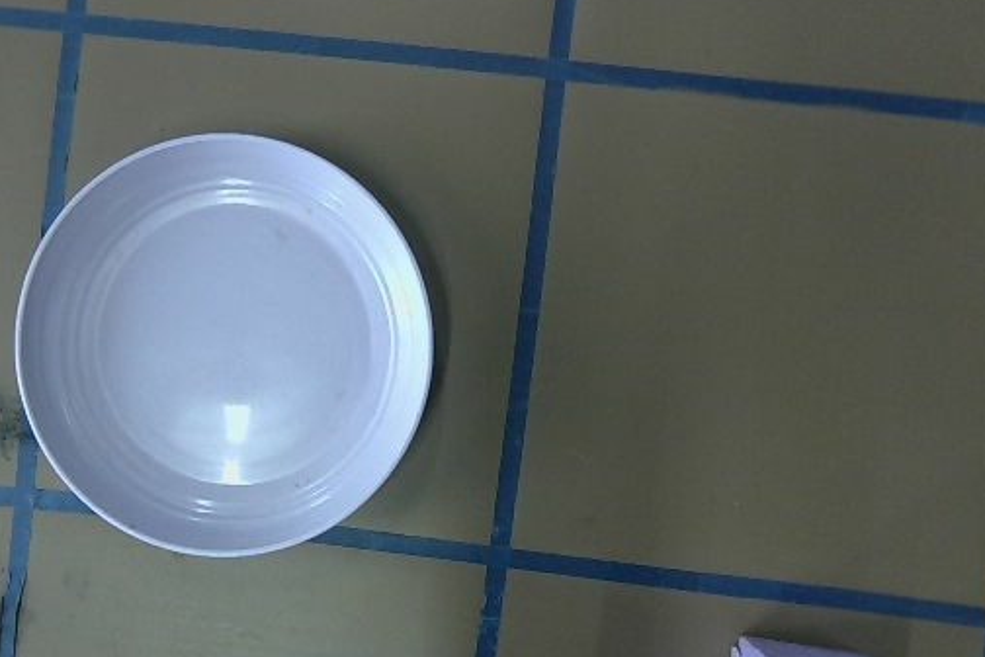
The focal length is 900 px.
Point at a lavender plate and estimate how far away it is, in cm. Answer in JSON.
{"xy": [227, 341], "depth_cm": 44.9}
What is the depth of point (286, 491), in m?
0.44
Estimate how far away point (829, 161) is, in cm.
43.3
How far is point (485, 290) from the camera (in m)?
0.44
